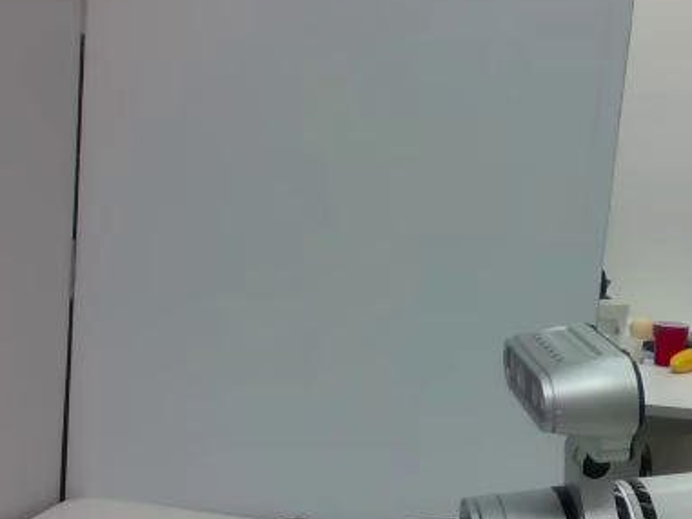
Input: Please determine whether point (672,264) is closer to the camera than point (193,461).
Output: no
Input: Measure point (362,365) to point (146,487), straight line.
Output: Roughly 201mm in a straight line.
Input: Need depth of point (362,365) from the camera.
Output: Somewhere near 839mm.
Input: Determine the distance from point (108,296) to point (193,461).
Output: About 145mm apart.
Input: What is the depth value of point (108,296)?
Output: I'd estimate 872mm.
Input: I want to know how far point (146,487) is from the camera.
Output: Estimated at 879mm.
